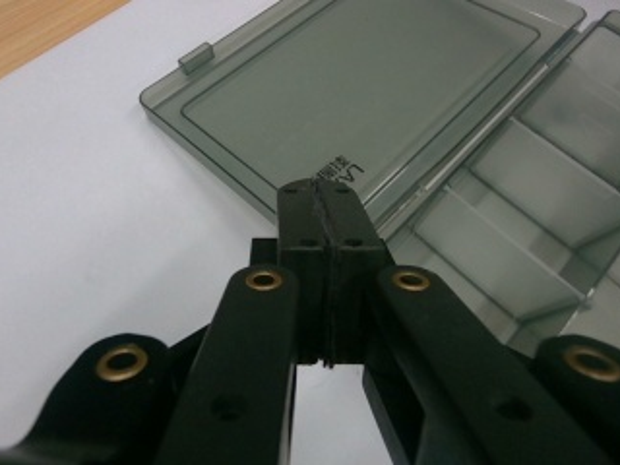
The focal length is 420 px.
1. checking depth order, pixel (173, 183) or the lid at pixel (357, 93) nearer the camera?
pixel (173, 183)
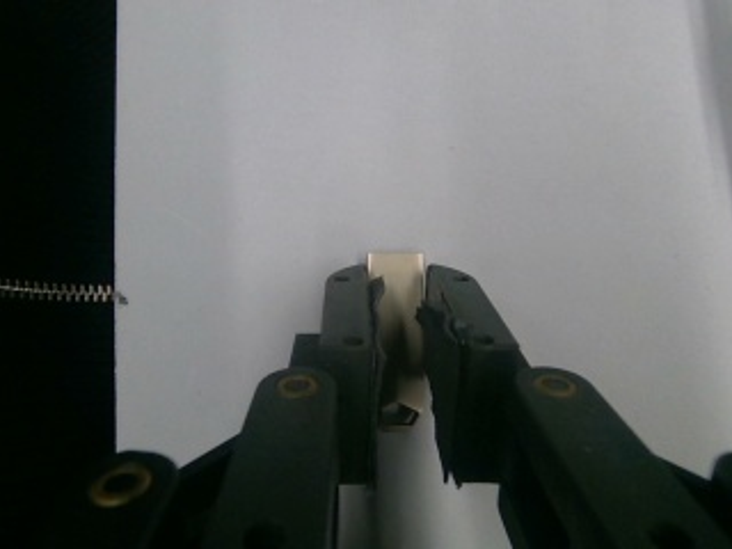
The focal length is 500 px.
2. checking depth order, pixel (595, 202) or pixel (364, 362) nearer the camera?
pixel (364, 362)
